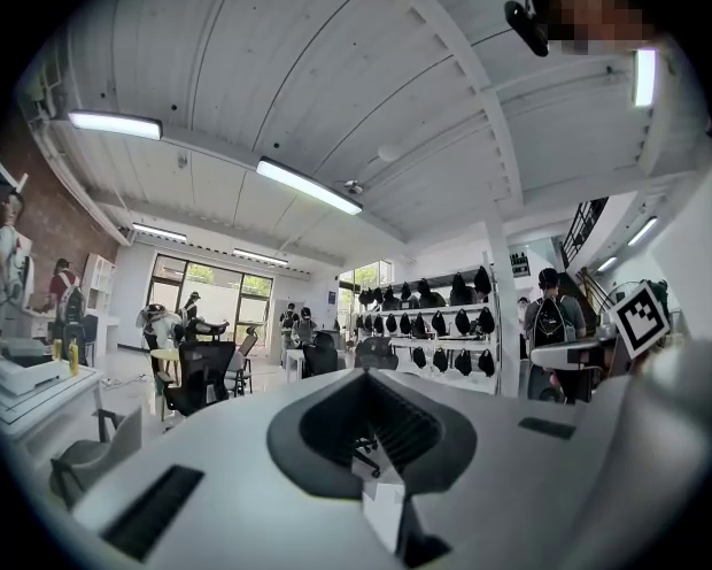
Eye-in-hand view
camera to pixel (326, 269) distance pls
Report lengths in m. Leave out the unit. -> 4.744
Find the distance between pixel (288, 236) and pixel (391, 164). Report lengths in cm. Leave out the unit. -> 234.8
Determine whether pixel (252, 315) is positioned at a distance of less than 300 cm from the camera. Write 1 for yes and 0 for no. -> 0
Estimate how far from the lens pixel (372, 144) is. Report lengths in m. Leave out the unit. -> 1.402
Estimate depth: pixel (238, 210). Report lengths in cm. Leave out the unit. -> 238.6
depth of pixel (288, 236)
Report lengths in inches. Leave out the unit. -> 127.1
